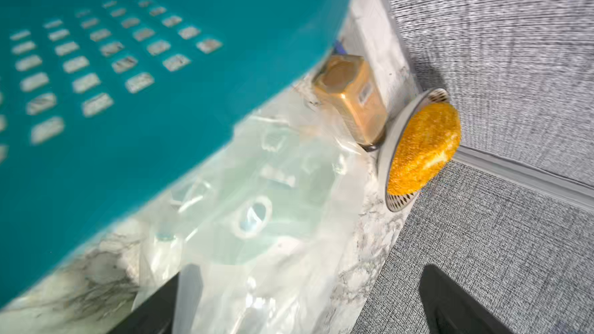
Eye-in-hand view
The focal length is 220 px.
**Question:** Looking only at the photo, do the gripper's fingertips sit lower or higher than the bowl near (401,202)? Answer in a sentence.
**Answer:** The gripper's fingertips are lower in the photo.

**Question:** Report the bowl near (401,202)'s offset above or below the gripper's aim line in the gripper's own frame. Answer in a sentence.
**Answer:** It's 0.181 m down in the gripper's frame.

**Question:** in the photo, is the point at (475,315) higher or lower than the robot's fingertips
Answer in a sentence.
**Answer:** The point at (475,315) is lower in the photo.

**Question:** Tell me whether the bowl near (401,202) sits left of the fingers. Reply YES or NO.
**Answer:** NO.

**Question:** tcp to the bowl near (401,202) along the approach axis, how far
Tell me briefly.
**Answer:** Approx. 0.259 m.

